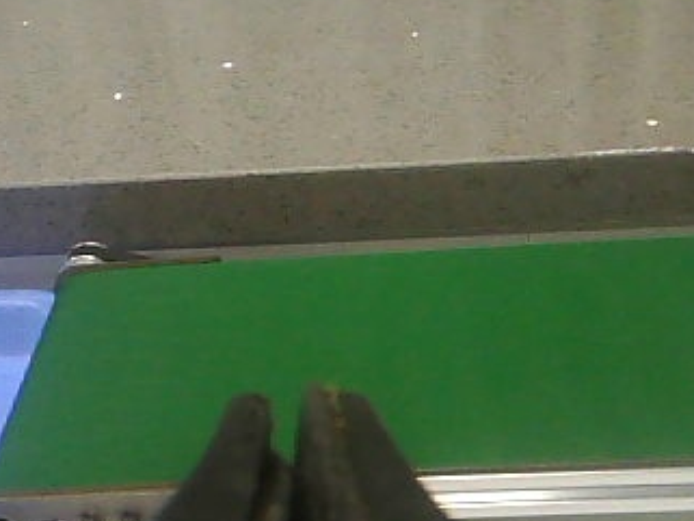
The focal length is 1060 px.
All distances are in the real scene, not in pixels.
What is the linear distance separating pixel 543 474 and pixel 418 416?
0.052m

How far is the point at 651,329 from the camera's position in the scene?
442 millimetres

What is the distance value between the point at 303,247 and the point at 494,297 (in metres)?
0.124

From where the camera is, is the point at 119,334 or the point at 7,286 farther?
the point at 7,286

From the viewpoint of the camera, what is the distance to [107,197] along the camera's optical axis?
1.765 feet

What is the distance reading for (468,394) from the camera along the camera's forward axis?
0.413 meters

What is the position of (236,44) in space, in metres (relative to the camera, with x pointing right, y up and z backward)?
(-0.074, 0.145, -0.703)

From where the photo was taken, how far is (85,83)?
0.655 meters

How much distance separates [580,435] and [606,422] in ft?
0.042

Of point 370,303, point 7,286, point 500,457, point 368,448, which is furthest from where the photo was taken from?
point 7,286

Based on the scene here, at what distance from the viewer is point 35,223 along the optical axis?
544 mm

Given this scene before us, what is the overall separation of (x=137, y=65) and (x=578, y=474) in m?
0.420

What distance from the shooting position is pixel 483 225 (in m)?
0.549

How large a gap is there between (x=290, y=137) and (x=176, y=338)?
0.157 m

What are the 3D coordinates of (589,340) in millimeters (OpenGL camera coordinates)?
(98, -32, -438)

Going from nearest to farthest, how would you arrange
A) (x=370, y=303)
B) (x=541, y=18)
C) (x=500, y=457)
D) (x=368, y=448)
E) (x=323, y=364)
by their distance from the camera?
(x=368, y=448)
(x=500, y=457)
(x=323, y=364)
(x=370, y=303)
(x=541, y=18)

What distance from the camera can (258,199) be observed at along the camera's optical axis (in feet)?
1.773

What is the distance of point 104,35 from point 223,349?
365mm

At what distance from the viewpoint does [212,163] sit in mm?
544

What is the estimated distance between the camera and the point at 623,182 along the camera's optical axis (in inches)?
21.19

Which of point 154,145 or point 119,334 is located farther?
point 154,145

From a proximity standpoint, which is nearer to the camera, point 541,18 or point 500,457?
point 500,457

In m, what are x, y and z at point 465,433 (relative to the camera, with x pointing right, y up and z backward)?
(0.044, -0.063, -0.394)
